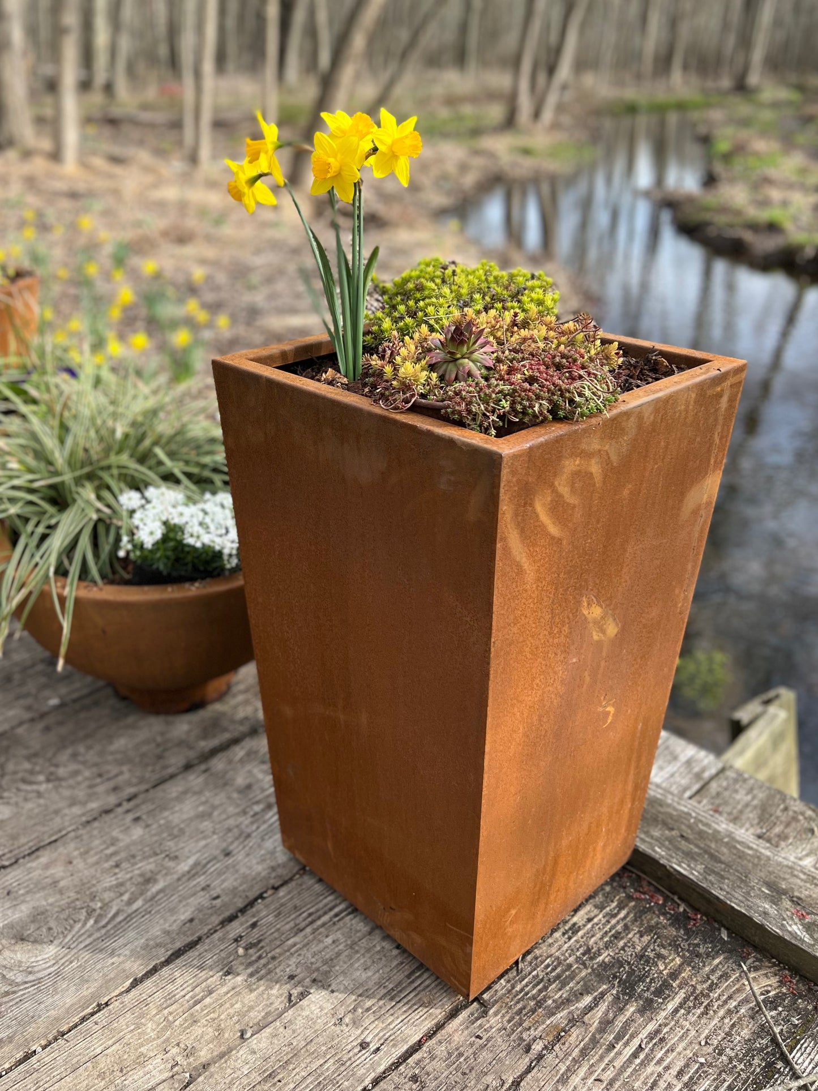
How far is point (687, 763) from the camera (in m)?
1.75
